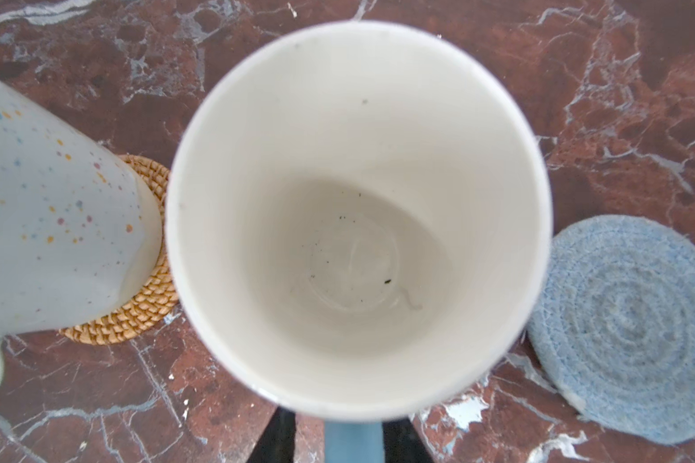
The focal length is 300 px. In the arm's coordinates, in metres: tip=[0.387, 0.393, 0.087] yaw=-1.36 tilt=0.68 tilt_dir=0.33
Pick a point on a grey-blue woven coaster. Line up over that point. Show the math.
Grey-blue woven coaster: at (636, 322)
Where the gripper would land: (331, 416)
Gap right in the picture ≈ 0.153 m
Gap up in the picture ≈ 0.023 m
Picture right, in the arm's axes = (cos(yaw), sin(yaw)) = (cos(-1.36), sin(-1.36)) = (0.209, -0.978)
Picture up, in the arm's axes = (-sin(yaw), cos(yaw)) = (0.978, 0.209)
Move = gap right · picture right + gap up · picture up = 0.153 · (0.209, -0.978) + 0.023 · (0.978, 0.209) = (0.054, -0.145) m
Goal = tip + move = (0.387, 0.393) + (0.054, -0.145) = (0.441, 0.248) m
Length of the move = √(0.054² + (-0.145)²) = 0.155 m
Already lined up (within 0.02 m)? 0.155 ≥ 0.02, so no
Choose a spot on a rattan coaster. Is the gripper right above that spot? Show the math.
Rattan coaster: at (146, 309)
Where the gripper would land: (331, 416)
Gap right in the picture ≈ -0.113 m
Gap up in the picture ≈ 0.031 m
Picture right, in the arm's axes = (cos(yaw), sin(yaw)) = (cos(-1.36), sin(-1.36)) = (0.209, -0.978)
Picture up, in the arm's axes = (-sin(yaw), cos(yaw)) = (0.978, 0.209)
Move = gap right · picture right + gap up · picture up = -0.113 · (0.209, -0.978) + 0.031 · (0.978, 0.209) = (0.007, 0.117) m
Goal = tip + move = (0.387, 0.393) + (0.007, 0.117) = (0.394, 0.510) m
Length of the move = √(0.007² + 0.117²) = 0.117 m
Lined up (within 0.02 m)? 0.117 ≥ 0.02, so no
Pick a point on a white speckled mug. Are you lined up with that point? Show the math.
White speckled mug: at (41, 229)
Where the gripper would land: (331, 416)
Gap right in the picture ≈ -0.095 m
Gap up in the picture ≈ 0.055 m
Picture right, in the arm's axes = (cos(yaw), sin(yaw)) = (cos(-1.36), sin(-1.36)) = (0.209, -0.978)
Picture up, in the arm's axes = (-sin(yaw), cos(yaw)) = (0.978, 0.209)
Move = gap right · picture right + gap up · picture up = -0.095 · (0.209, -0.978) + 0.055 · (0.978, 0.209) = (0.034, 0.104) m
Goal = tip + move = (0.387, 0.393) + (0.034, 0.104) = (0.421, 0.497) m
Length of the move = √(0.034² + 0.104²) = 0.109 m
Lined up (within 0.02 m)? 0.109 ≥ 0.02, so no
